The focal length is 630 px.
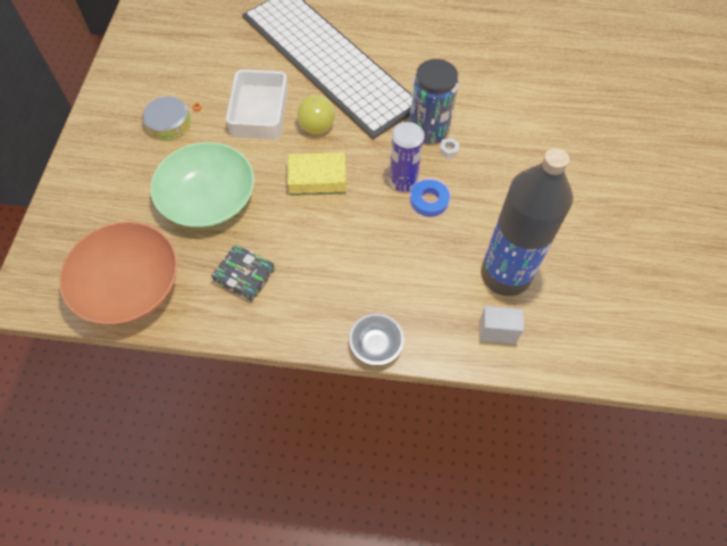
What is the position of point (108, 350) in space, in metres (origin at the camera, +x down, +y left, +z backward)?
(0.245, 0.804, -2.000)

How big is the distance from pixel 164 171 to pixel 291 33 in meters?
0.423

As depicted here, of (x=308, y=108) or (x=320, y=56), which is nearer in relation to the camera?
(x=308, y=108)

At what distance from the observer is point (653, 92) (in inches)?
50.23

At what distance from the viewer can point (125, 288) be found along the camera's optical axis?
1055mm

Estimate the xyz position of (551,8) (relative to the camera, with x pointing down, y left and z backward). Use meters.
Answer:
(-0.578, -0.412, -1.390)

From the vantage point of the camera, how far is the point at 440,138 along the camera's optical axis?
1.193 m

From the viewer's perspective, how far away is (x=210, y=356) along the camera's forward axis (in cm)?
102.5

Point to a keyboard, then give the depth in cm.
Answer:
(333,64), 128.2 cm

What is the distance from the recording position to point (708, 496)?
1809 mm

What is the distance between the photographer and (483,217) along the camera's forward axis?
113.1cm

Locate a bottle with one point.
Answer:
[527,224]

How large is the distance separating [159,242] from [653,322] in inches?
32.54

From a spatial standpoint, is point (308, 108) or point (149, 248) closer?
point (149, 248)

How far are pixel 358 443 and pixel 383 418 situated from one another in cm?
10.6

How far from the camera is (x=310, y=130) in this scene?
1.186 m

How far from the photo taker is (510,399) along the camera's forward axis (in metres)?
1.937

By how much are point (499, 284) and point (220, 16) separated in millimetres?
848

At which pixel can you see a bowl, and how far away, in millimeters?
[376, 339], 1016 millimeters

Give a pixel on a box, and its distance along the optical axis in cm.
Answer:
[243,272], 104.5 cm
